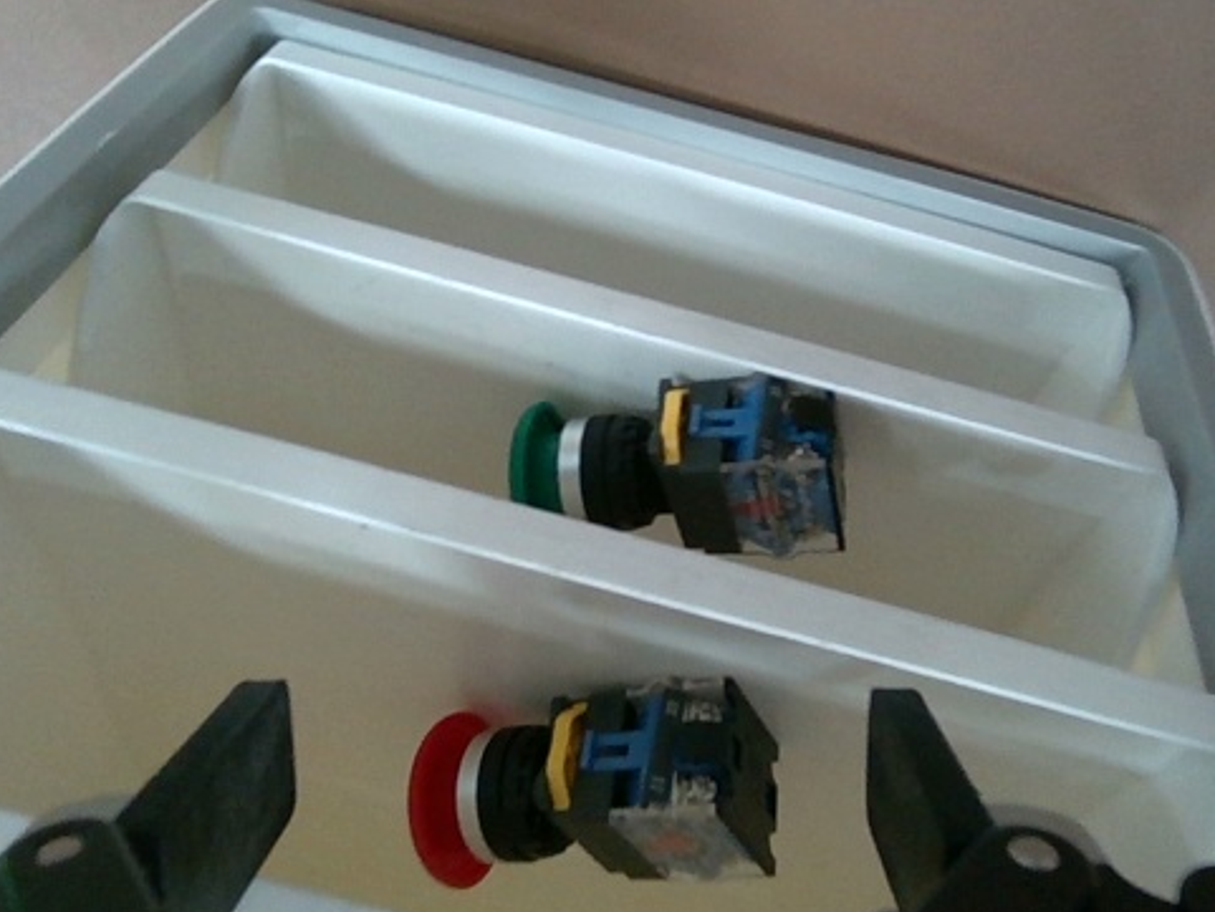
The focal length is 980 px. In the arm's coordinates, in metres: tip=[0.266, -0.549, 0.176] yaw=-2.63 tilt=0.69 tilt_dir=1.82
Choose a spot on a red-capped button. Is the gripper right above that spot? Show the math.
Red-capped button: at (597, 781)
Going straight down, the gripper lands at: (615, 605)
Error right in the picture ≈ -0.003 m
Error up in the picture ≈ -0.044 m
Picture right, in the arm's axes = (cos(yaw), sin(yaw)) = (cos(-2.63), sin(-2.63)) = (-0.872, -0.490)
Picture up, in the arm's axes = (-sin(yaw), cos(yaw)) = (0.490, -0.872)
Move = error right * picture right + error up * picture up = -0.003 * (-0.872, -0.490) + (-0.044) * (0.490, -0.872) = (-0.019, 0.040) m
New position = tip + move = (0.266, -0.549) + (-0.019, 0.040) = (0.247, -0.509) m
Length of the move = sqrt((-0.019)^2 + 0.040^2) = 0.044 m
Lined up (within 0.02 m)? 0.044 >= 0.02, so no
